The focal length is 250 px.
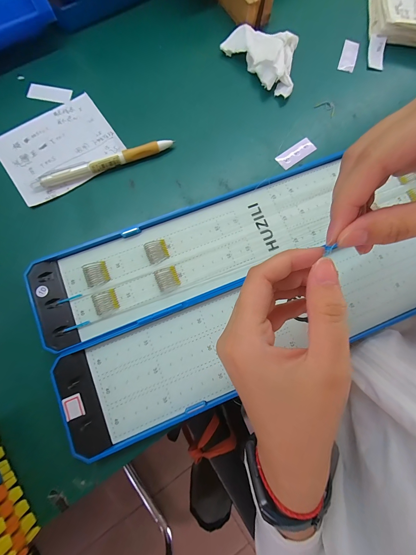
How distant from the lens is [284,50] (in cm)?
28.4

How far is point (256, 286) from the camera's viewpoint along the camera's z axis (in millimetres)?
136

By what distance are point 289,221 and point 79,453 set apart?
274 millimetres

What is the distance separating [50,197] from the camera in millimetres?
251

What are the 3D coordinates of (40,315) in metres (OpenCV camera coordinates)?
(-0.146, 0.033, 0.217)

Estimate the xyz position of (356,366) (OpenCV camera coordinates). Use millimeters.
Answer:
(130, 78, 217)

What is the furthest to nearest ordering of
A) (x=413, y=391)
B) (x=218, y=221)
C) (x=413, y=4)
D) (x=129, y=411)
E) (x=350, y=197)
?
(x=413, y=4), (x=218, y=221), (x=129, y=411), (x=413, y=391), (x=350, y=197)

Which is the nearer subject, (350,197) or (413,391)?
(350,197)

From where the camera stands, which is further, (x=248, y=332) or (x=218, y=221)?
(x=218, y=221)

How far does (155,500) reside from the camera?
833 millimetres

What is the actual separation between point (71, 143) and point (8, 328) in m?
0.197

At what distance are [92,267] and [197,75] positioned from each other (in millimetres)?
273

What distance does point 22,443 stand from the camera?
0.688ft

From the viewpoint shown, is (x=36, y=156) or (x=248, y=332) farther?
(x=36, y=156)

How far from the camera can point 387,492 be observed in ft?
0.539

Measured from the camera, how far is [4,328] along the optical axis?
225 millimetres

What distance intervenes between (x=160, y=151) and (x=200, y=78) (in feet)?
0.432

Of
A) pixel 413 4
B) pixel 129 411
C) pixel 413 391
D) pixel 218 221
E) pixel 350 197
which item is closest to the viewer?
pixel 350 197

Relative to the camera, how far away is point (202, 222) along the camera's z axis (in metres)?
0.249

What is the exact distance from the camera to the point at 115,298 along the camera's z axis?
0.228 metres

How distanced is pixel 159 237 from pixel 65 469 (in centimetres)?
21.3

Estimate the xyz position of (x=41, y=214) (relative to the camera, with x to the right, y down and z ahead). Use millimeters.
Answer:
(-166, -63, 247)

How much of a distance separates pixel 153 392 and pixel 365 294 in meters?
0.215
